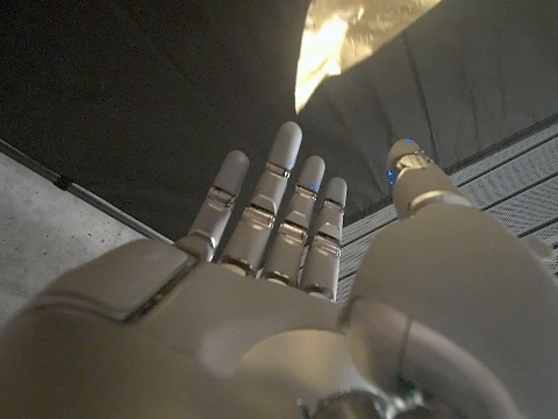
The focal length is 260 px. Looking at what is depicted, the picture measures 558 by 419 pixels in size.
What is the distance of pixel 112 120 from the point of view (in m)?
0.564

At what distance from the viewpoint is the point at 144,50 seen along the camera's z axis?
0.486m

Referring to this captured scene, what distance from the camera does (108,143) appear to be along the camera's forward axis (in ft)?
1.962

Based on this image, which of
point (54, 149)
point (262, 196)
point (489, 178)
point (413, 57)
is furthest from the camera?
point (489, 178)

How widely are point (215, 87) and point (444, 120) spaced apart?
0.521 meters

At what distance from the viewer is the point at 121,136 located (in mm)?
588

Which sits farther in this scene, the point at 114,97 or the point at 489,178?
the point at 489,178

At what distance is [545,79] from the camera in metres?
0.535

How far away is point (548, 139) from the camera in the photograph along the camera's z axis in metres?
0.621

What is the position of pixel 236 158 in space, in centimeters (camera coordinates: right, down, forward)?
(-2.3, -2.6, 15.0)

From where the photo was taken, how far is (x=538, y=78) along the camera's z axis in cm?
53.4

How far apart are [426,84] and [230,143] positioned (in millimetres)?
444

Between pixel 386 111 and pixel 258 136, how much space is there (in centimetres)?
29.4

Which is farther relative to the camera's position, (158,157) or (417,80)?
(158,157)

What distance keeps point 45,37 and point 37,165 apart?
269 millimetres

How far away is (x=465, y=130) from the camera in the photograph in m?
0.608

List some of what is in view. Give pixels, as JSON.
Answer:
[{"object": "gold sheet", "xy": [349, 28]}]

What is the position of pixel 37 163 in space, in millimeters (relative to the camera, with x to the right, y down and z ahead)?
(-523, -91, 618)
